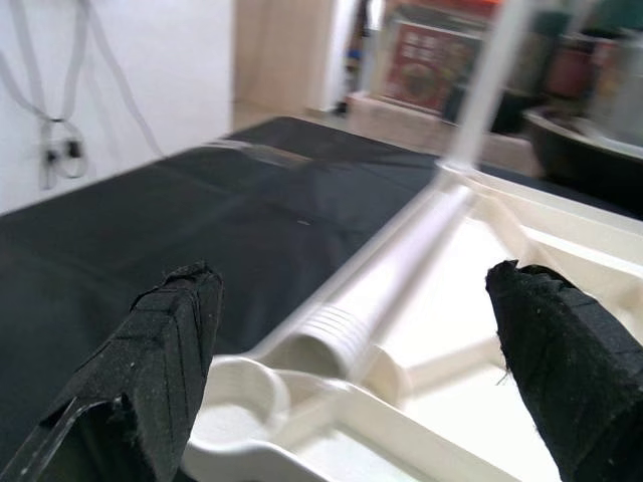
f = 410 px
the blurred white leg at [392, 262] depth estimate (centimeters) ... 31
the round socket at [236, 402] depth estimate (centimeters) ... 19
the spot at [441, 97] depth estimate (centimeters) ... 93
